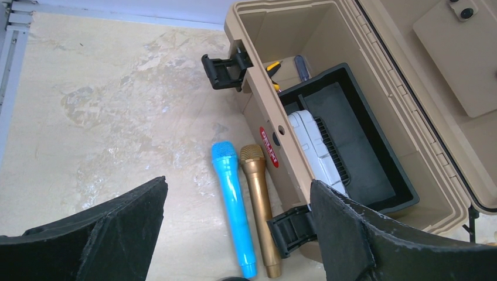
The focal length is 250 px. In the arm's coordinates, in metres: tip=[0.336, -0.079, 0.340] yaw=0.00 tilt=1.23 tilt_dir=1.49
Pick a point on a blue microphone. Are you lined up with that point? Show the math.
Blue microphone: at (225, 159)
Going straight down, the gripper lands at: (203, 223)
Offset right in the picture: about 0.027 m
Offset up in the picture: about 0.105 m
Picture right, in the arm's axes = (cos(yaw), sin(yaw)) = (cos(0.00), sin(0.00)) = (1.000, 0.000)
Picture up, in the arm's axes = (-sin(yaw), cos(yaw)) = (0.000, 1.000)
Move = offset right * picture right + offset up * picture up = 0.027 * (1.000, 0.000) + 0.105 * (0.000, 1.000) = (0.027, 0.105) m
New position = tip + move = (0.336, -0.079) + (0.027, 0.105) = (0.363, 0.026) m
Length of the move = sqrt(0.027^2 + 0.105^2) = 0.108 m
Lined up (within 0.02 m)? 0.108 >= 0.02, so no
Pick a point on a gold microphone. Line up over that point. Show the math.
Gold microphone: at (252, 160)
Going straight down, the gripper lands at: (203, 223)
Offset right in the picture: about 0.078 m
Offset up in the picture: about 0.108 m
Picture right, in the arm's axes = (cos(yaw), sin(yaw)) = (cos(0.00), sin(0.00)) = (1.000, 0.000)
Picture up, in the arm's axes = (-sin(yaw), cos(yaw)) = (0.000, 1.000)
Move = offset right * picture right + offset up * picture up = 0.078 * (1.000, 0.000) + 0.108 * (0.000, 1.000) = (0.078, 0.108) m
New position = tip + move = (0.336, -0.079) + (0.078, 0.108) = (0.414, 0.029) m
Length of the move = sqrt(0.078^2 + 0.108^2) = 0.133 m
Lined up before moving (within 0.02 m)? 0.133 >= 0.02, so no
